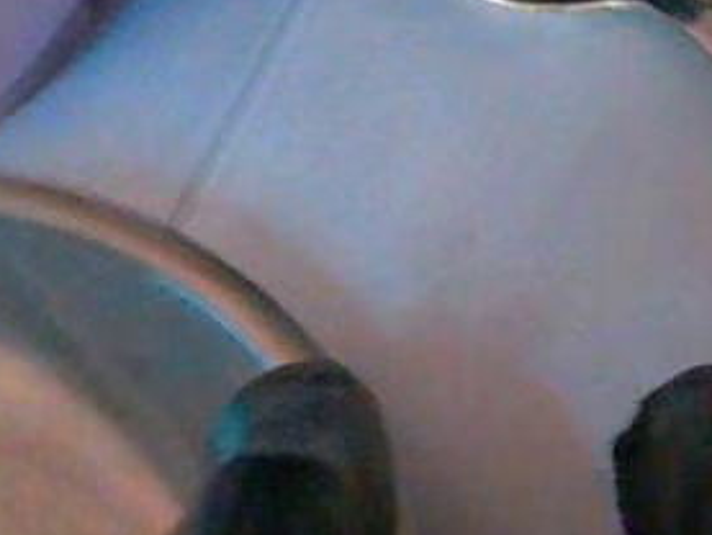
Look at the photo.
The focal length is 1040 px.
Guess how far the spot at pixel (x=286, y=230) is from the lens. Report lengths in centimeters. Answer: approximately 14.8 centimeters
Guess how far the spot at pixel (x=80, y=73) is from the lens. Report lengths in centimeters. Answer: approximately 20.1 centimeters
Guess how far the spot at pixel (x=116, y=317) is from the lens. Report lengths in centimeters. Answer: approximately 12.5 centimeters
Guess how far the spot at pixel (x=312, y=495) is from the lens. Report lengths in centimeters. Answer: approximately 7.2 centimeters
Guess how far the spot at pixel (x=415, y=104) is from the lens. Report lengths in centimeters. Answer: approximately 15.2 centimeters
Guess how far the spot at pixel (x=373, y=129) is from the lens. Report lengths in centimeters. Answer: approximately 15.3 centimeters
